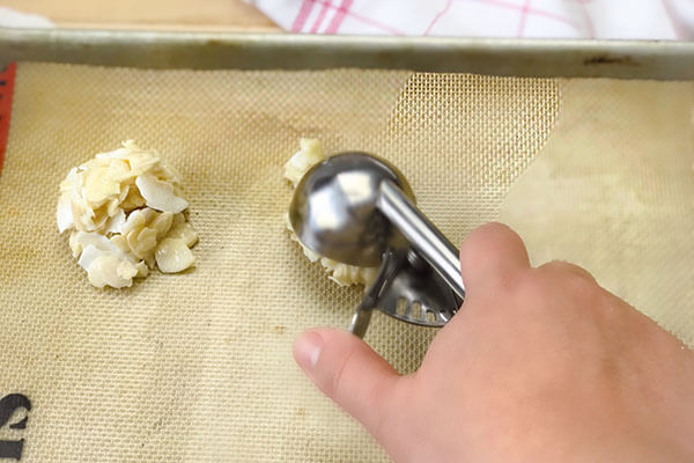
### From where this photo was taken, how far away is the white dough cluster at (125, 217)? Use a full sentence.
The image puts the white dough cluster at (125, 217) at a depth of 37.0cm.

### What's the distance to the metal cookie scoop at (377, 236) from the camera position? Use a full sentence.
The image puts the metal cookie scoop at (377, 236) at a depth of 35.2cm.

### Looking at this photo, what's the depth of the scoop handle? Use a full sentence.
From where the picture was taken, the scoop handle is about 33.1cm away.

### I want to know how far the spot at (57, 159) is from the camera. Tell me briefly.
The camera is separated from the spot at (57, 159) by 39.4cm.

